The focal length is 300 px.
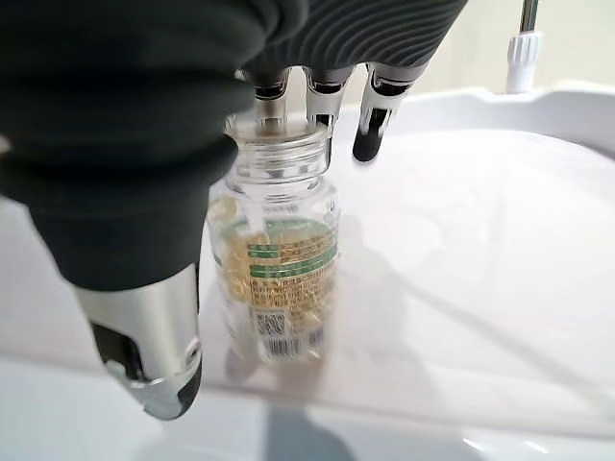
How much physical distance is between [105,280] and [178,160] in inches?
1.07

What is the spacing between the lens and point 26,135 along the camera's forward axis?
1.78 inches

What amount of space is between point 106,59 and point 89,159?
0.052 feet

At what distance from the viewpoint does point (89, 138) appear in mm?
46

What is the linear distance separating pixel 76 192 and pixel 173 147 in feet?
0.06

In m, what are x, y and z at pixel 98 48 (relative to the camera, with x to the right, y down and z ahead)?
(-0.029, -0.026, 0.041)

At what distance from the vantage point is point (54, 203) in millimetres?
49

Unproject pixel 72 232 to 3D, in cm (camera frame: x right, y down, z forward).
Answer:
(-4.1, 0.0, 5.3)

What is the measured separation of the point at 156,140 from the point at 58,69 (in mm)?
15

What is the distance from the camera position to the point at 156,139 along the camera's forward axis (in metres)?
0.05

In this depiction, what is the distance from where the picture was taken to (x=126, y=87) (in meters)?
0.04

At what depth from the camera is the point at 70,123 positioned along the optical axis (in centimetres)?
4.5

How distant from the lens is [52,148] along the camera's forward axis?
0.153 feet

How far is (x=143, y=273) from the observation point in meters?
0.06

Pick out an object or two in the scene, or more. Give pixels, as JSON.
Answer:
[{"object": "bottle", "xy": [279, 260]}]
